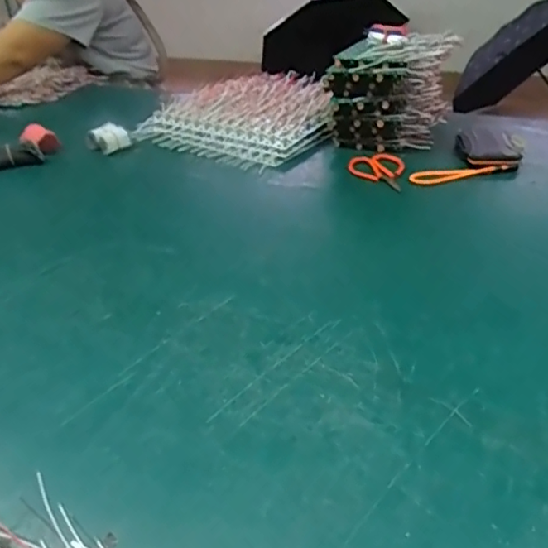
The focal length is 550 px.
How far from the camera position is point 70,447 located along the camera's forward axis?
0.419 meters

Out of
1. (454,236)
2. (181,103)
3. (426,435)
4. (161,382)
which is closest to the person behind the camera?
(426,435)

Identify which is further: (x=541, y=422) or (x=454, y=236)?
(x=454, y=236)

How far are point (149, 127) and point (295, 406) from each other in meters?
0.734

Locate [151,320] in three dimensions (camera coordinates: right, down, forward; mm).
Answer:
(-119, 46, 539)

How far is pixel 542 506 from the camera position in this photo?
354 mm

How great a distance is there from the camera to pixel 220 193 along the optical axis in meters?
0.812

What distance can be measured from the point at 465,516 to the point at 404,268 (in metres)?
0.294

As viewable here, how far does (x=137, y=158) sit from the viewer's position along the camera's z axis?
966 millimetres

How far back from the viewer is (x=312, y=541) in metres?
0.342

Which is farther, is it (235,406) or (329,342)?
(329,342)

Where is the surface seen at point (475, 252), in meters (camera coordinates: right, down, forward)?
(0.227, -0.024, 0.621)

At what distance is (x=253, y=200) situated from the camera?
2.533 ft

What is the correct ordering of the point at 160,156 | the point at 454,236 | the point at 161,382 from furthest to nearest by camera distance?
the point at 160,156
the point at 454,236
the point at 161,382

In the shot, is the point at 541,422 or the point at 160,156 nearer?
the point at 541,422

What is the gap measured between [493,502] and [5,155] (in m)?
0.897

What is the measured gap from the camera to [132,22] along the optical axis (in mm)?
1654

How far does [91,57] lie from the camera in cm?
156.1

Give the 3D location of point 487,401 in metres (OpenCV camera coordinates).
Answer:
(0.166, 0.099, 0.431)

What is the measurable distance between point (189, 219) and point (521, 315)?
0.420 meters

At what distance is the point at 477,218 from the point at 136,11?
1.381 metres

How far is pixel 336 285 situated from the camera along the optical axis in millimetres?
579

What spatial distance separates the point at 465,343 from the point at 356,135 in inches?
19.95
